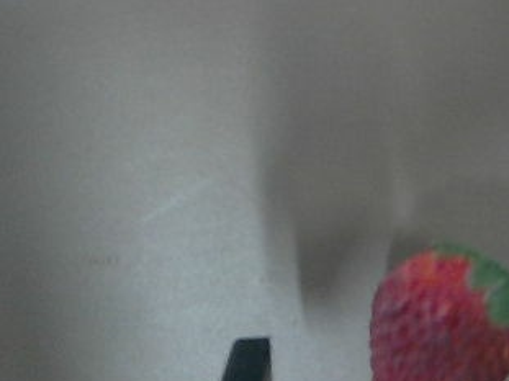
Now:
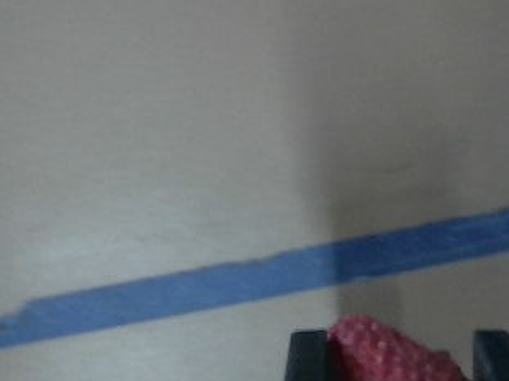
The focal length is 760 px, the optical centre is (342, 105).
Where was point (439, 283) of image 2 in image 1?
out of view
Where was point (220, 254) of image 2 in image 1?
out of view
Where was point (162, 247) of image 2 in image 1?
out of view
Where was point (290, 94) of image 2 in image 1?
out of view
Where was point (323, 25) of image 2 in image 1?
out of view
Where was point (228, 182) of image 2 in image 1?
out of view
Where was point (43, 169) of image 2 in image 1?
out of view
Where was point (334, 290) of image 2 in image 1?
out of view
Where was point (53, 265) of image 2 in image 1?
out of view
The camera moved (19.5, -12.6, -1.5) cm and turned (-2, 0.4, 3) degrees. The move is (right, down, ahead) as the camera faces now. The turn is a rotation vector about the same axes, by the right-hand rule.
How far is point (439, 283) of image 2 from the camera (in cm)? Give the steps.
In image 1: out of view, so can't triangulate
Estimated depth ≈ 17.1 cm
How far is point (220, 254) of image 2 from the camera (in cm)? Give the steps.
In image 1: out of view, so can't triangulate
Estimated depth ≈ 17.1 cm
